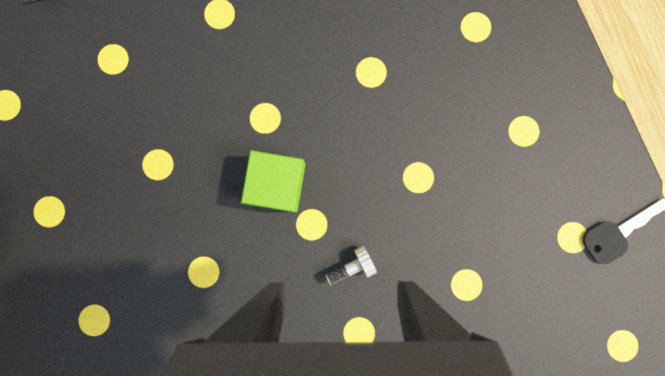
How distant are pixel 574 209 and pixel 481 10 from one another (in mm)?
111

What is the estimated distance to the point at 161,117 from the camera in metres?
0.247

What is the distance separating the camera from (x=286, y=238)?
0.801 feet

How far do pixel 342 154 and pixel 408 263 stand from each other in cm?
6.3

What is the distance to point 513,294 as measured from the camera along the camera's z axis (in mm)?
244

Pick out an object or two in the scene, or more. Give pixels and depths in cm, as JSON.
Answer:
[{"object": "key", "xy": [616, 234], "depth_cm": 24.2}, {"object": "bolt", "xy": [354, 267], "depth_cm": 23.4}, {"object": "cube", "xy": [273, 181], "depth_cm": 22.1}]

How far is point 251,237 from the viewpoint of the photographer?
0.244 metres

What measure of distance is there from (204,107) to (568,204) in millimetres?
189

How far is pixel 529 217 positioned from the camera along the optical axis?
24.5 cm

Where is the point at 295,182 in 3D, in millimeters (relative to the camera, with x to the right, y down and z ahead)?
(-17, -3, 221)

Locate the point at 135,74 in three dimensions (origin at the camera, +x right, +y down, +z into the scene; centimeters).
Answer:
(-9.9, -5.7, 24.7)

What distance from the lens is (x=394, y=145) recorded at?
0.247 meters

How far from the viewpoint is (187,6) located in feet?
0.818

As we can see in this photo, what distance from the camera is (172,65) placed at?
248mm

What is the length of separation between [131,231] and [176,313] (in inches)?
1.83
